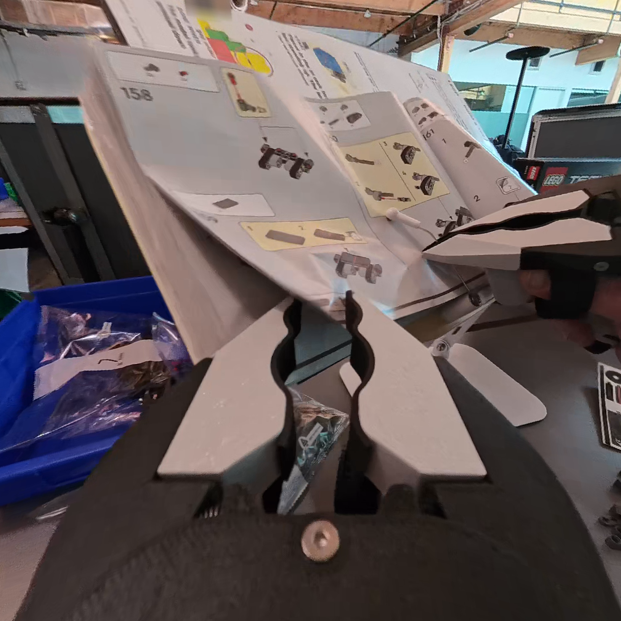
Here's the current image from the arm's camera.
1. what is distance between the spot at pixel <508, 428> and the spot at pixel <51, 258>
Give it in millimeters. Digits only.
798
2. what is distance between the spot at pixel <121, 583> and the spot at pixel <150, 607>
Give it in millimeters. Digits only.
6
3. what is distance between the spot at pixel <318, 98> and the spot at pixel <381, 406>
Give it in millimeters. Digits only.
275
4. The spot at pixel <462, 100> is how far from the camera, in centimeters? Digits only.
41.3
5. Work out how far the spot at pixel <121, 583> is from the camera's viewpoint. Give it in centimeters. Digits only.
4.4
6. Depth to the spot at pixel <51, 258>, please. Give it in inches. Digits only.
24.9
